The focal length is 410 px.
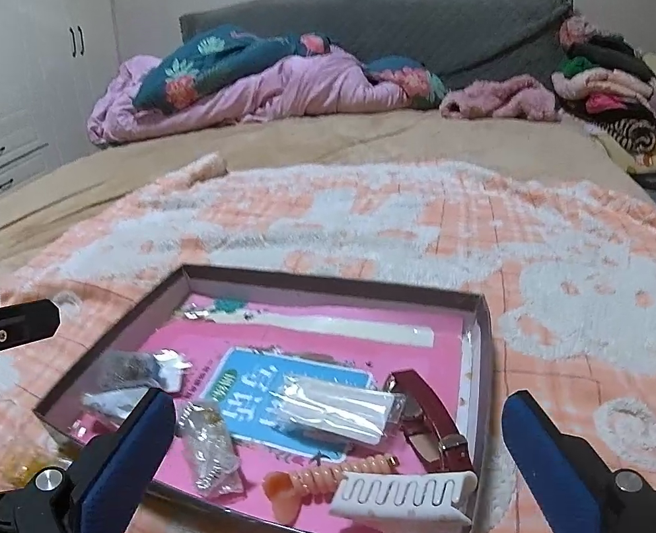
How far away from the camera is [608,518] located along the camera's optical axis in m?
0.053

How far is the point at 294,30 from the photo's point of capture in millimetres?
1877

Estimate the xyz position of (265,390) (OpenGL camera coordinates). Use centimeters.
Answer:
(-4.7, -9.2, -29.1)

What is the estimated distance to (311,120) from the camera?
1357mm

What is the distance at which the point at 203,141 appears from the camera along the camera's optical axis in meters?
1.270

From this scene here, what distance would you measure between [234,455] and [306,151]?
841 mm

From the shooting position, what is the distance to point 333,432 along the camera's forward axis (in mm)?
238

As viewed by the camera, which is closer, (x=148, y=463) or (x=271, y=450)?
(x=148, y=463)

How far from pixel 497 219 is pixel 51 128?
2.629 meters

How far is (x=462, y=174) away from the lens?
697 mm

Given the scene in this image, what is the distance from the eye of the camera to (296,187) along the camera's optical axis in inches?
27.75

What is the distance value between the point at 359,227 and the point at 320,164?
1.177 feet

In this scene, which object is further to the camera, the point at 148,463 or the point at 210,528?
the point at 210,528

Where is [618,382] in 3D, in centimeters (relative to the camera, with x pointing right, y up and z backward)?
(23.1, -9.0, -25.2)

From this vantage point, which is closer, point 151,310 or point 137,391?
point 137,391

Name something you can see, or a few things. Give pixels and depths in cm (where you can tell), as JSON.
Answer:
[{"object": "coiled tie", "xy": [335, 472]}, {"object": "red watch", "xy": [425, 409], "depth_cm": 22.1}]

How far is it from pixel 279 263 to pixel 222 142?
34.24 inches

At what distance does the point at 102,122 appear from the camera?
1.495m
